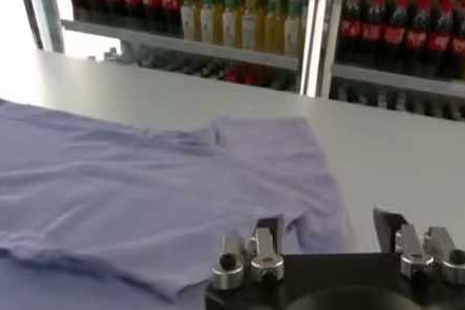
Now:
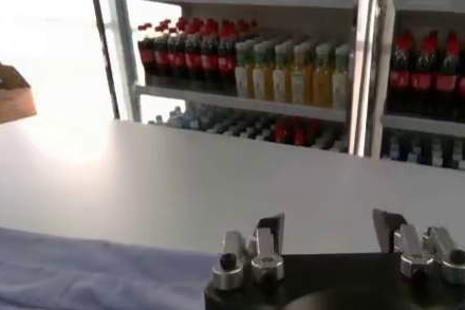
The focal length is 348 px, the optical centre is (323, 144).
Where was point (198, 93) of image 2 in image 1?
[136, 32]
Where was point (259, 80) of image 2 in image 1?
[207, 22]
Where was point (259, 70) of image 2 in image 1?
[207, 11]
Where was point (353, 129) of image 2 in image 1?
[303, 77]
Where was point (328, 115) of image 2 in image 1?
[279, 62]
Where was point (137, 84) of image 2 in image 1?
[62, 17]
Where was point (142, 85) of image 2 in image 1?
[69, 19]
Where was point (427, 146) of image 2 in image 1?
[373, 97]
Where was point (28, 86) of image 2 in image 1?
out of view
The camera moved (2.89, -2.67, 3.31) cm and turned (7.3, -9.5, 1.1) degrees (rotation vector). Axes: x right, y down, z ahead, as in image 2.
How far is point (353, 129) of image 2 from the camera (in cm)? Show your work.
Same point in image 1: (303, 77)
Lens distortion: small
With the camera's turn undone = (303, 77) rotated by (-7.3, 9.5, -1.1) degrees = (360, 122)
Shift in x = 360 - 353 = 7 px, too small to triangulate
Depth ≈ 105.9 cm
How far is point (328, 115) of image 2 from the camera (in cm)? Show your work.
Same point in image 1: (279, 62)
Lens distortion: small
With the camera's turn undone = (279, 62) rotated by (-7.3, 9.5, -1.1) degrees = (336, 108)
Shift in x = 336 - 328 = 8 px, too small to triangulate
Depth ≈ 116.8 cm
